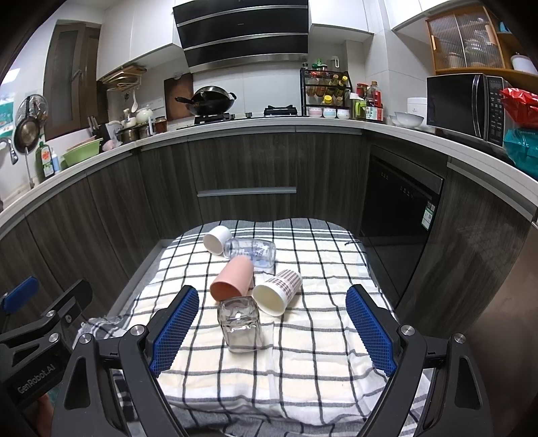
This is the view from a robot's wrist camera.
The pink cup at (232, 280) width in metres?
0.072
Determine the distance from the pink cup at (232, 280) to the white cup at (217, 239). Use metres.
0.187
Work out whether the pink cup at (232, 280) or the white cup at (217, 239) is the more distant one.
white cup
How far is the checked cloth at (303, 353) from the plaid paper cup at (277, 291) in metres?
0.125
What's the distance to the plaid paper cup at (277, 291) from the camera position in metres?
0.367
